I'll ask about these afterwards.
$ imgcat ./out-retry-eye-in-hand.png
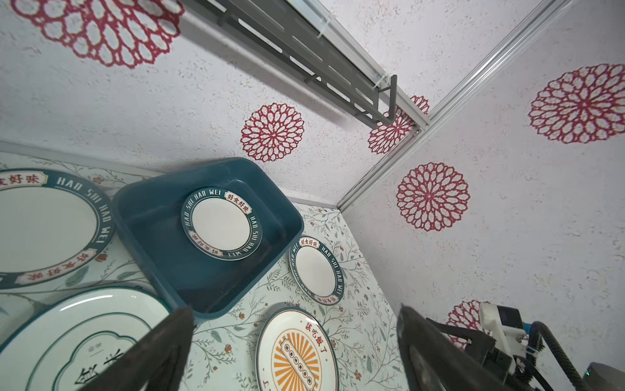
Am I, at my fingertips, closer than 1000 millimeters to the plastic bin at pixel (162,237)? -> Yes.
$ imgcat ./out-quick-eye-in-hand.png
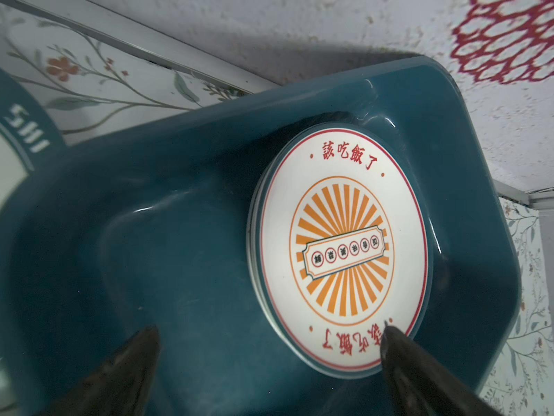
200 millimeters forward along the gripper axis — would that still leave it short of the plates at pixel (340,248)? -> No.
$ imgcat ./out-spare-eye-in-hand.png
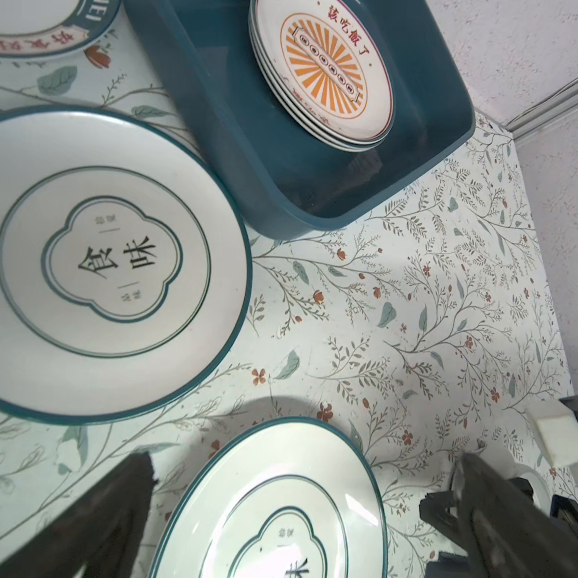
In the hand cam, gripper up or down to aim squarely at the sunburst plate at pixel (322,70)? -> up
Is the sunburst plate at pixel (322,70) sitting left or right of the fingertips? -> right
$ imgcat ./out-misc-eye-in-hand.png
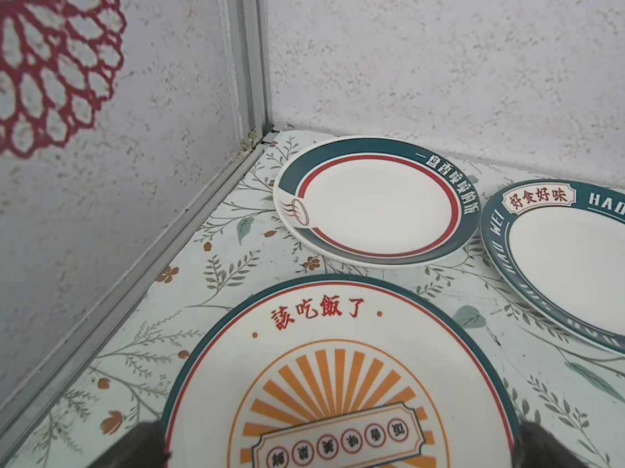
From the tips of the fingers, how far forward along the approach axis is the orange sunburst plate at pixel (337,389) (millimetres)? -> 91
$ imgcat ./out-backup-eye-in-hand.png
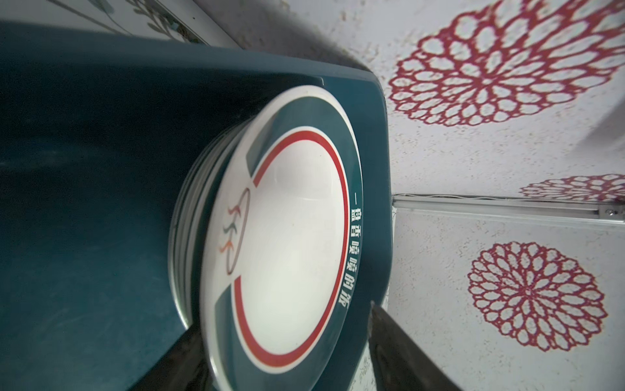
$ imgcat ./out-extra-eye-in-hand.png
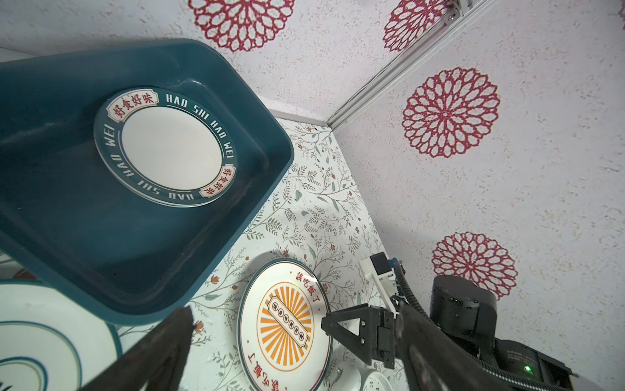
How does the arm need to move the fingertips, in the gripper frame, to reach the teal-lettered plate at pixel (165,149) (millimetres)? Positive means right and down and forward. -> [-181, 0, 249]
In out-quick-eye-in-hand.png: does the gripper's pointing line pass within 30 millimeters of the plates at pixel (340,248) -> No.
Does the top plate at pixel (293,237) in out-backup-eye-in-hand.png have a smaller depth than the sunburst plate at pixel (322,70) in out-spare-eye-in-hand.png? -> Yes.
